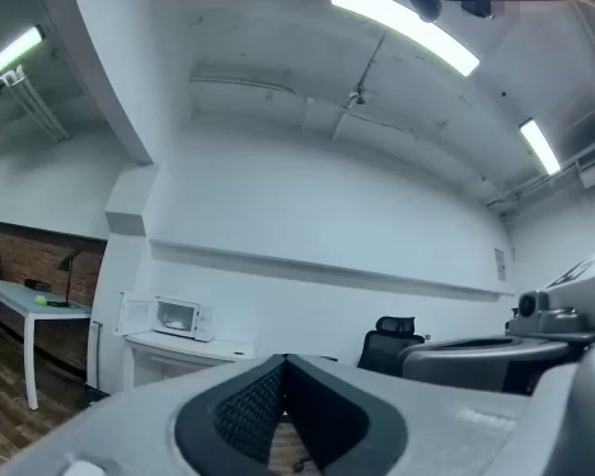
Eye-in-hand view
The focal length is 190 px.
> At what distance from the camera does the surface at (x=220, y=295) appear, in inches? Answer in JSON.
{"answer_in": 61.5}
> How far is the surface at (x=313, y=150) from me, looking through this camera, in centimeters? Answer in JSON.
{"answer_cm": 218.5}
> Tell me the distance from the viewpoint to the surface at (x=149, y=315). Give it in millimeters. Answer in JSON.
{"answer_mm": 1029}
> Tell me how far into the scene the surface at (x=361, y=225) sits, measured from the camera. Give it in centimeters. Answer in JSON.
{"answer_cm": 196.3}
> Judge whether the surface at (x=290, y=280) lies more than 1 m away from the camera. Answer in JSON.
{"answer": true}
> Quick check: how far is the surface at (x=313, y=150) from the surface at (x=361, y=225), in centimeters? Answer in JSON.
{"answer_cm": 103.7}
